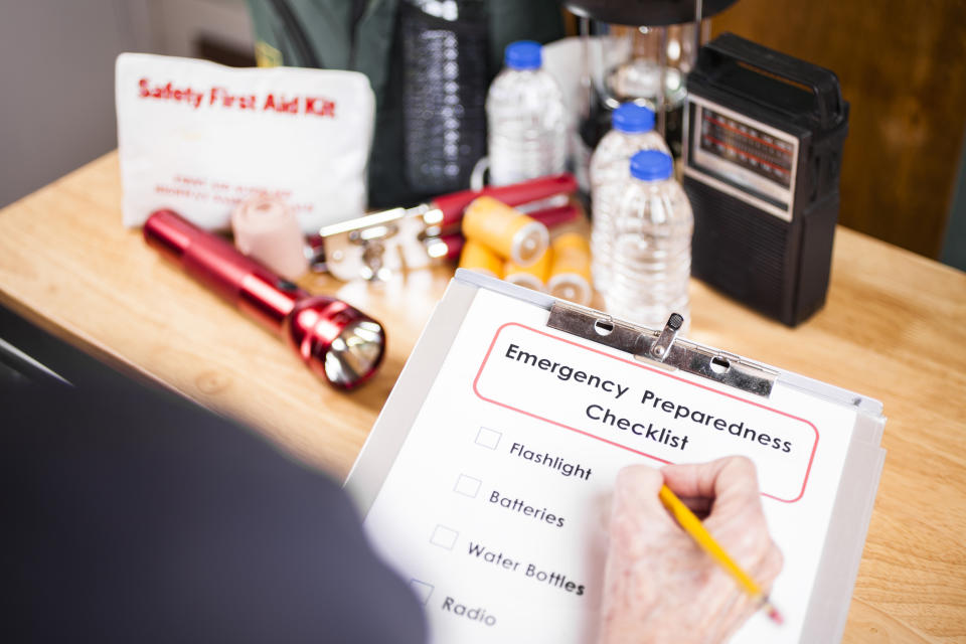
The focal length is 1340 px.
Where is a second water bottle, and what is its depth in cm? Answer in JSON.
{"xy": [651, 245], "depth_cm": 92.2}
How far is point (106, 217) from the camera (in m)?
1.051
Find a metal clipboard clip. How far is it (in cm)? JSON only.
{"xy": [663, 347], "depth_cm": 71.3}
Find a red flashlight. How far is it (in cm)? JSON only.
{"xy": [275, 303], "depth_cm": 91.1}
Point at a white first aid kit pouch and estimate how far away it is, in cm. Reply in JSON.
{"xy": [242, 140], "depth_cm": 97.9}
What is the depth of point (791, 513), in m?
0.671
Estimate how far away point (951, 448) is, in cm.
84.2
